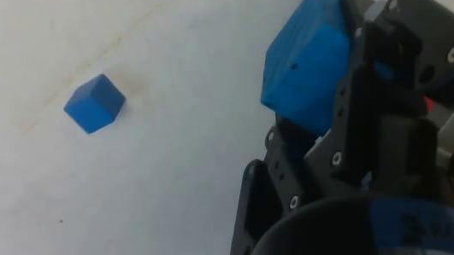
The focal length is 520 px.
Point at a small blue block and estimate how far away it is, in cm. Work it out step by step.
Pixel: (95, 103)
Endpoints: (76, 122), (114, 85)
Size in the image = sqrt((114 - 76)^2 + (122 - 85)^2) = 53 px
Actual size ≈ 4.0 cm
Depth = focal length * actual size / size in the image = 520 * 4.0 / 53 = 39.2 cm
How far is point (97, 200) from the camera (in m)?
0.488
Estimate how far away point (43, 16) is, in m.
0.377
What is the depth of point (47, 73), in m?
0.406
